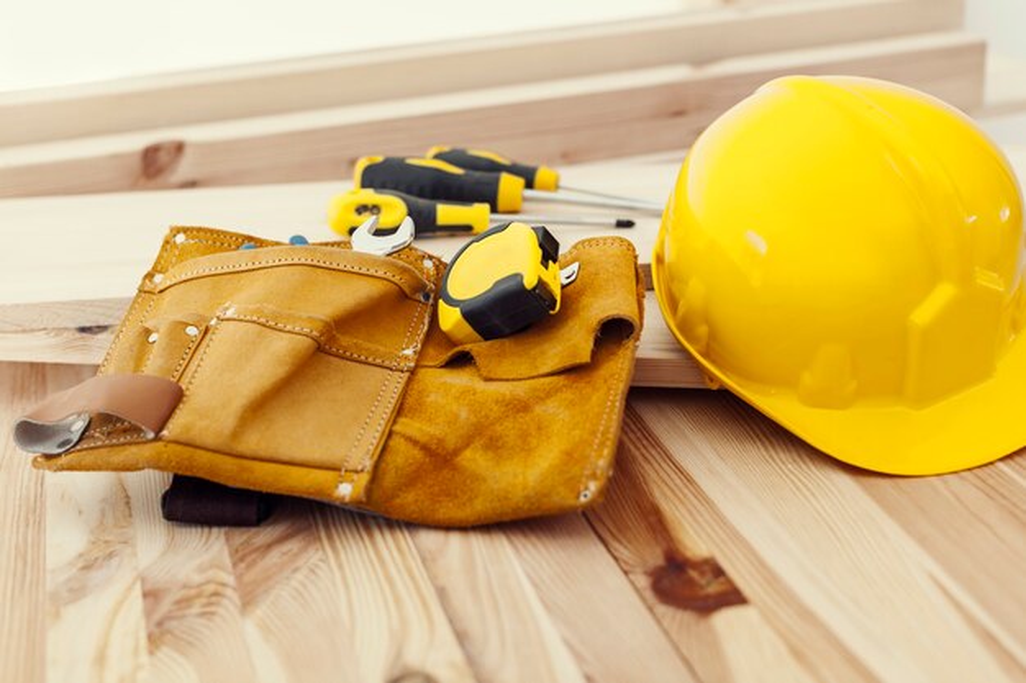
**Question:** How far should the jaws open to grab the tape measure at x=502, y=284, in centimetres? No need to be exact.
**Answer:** 7

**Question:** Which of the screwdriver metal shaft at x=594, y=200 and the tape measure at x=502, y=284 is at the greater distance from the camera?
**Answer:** screwdriver metal shaft

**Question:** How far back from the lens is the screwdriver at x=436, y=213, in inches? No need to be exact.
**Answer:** 40

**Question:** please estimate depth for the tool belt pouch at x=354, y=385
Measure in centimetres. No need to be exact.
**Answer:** 86

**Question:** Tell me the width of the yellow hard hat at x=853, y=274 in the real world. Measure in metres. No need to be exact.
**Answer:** 0.21

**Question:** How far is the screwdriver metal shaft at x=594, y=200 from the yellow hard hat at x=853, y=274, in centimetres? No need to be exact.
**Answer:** 27

